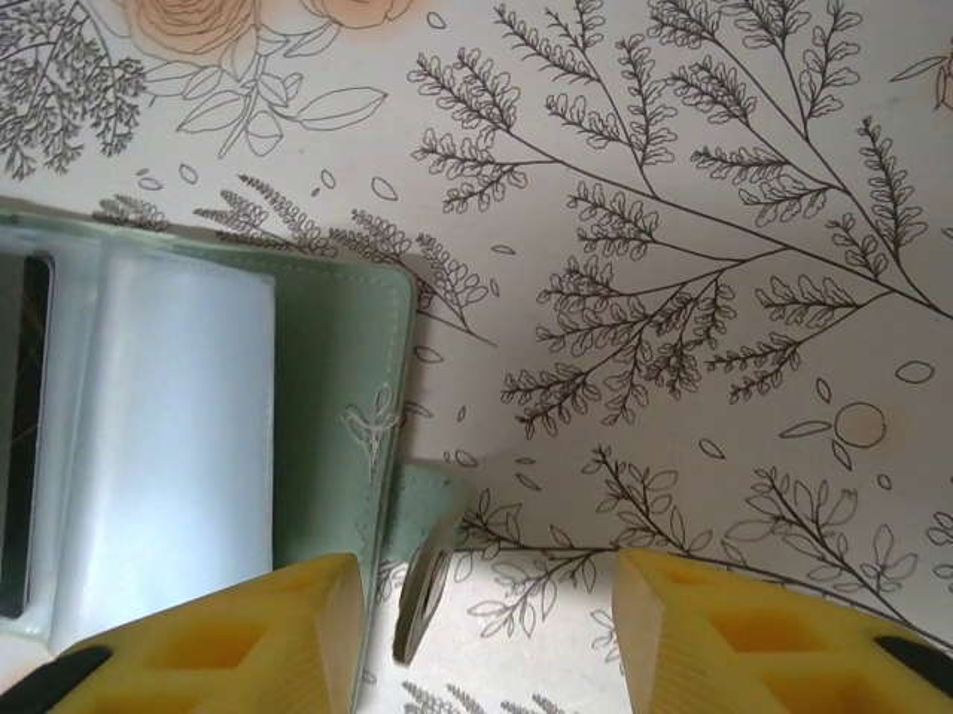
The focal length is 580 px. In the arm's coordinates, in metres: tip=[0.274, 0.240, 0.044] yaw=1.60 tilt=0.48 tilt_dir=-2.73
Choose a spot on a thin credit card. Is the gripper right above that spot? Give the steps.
Thin credit card: pixel (24, 274)
Going straight down, the gripper lands at: (513, 524)
Gap right in the image ≈ -0.107 m
Gap up in the image ≈ 0.055 m
Image right, in the arm's axes = (cos(yaw), sin(yaw)) = (cos(1.60), sin(1.60)) = (-0.029, 1.000)
Image up, in the arm's axes = (-sin(yaw), cos(yaw)) = (-1.000, -0.029)
Move = gap right · image right + gap up · image up = -0.107 · (-0.029, 1.000) + 0.055 · (-1.000, -0.029) = (-0.052, -0.109) m
New position = tip + move = (0.274, 0.240) + (-0.052, -0.109) = (0.222, 0.131) m
Length of the move = √((-0.052)² + (-0.109)²) = 0.121 m
Lined up (within 0.02 m)? 0.121 ≥ 0.02, so no
